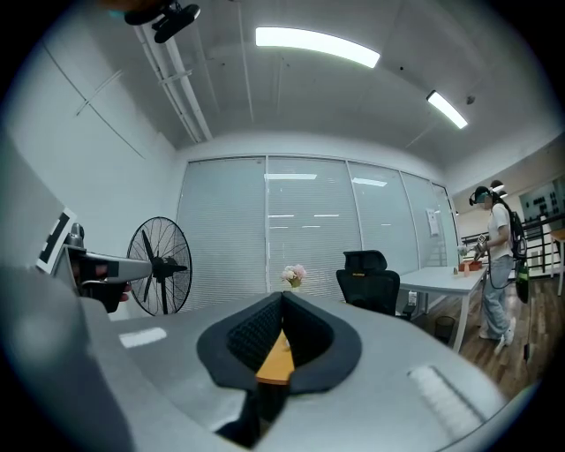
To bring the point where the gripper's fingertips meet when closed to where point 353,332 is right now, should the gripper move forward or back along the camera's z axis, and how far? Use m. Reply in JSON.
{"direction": "back", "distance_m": 0.057}

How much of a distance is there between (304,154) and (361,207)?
1.052 meters

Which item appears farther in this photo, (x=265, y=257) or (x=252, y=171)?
(x=252, y=171)

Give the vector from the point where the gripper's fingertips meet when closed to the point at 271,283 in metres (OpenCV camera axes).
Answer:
(-0.100, 0.550, 1.215)

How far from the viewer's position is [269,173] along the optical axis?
1.602 meters

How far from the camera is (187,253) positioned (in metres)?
0.821

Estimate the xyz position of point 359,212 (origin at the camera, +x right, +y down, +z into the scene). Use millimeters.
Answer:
(1007, -174, 1583)

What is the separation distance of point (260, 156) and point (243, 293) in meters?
1.668

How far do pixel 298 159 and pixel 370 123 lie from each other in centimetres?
200.3

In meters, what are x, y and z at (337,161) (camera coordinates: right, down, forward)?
(0.806, -0.921, 1.743)

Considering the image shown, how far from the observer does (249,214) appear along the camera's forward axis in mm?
1468

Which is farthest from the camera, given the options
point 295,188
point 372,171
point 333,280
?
point 372,171

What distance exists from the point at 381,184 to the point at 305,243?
155.1 centimetres

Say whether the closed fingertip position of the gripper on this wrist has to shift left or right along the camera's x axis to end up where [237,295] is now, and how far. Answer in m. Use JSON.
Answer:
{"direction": "left", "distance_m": 0.451}

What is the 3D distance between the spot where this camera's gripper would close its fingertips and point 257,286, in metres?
1.356

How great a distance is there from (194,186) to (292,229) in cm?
134.8

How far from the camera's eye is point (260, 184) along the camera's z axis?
155.8cm

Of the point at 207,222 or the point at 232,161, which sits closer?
the point at 207,222

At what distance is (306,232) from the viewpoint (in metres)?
1.468

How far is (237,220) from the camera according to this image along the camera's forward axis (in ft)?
4.740

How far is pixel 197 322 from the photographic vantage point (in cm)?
5.5

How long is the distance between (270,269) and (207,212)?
3.209 feet

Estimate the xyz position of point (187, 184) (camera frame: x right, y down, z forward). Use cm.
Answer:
(-122.9, -53.3, 149.8)

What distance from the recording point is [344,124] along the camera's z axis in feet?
6.400

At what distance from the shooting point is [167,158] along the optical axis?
143.8 centimetres

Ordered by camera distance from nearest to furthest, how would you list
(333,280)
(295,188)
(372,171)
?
(333,280), (295,188), (372,171)

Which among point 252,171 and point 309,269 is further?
point 252,171
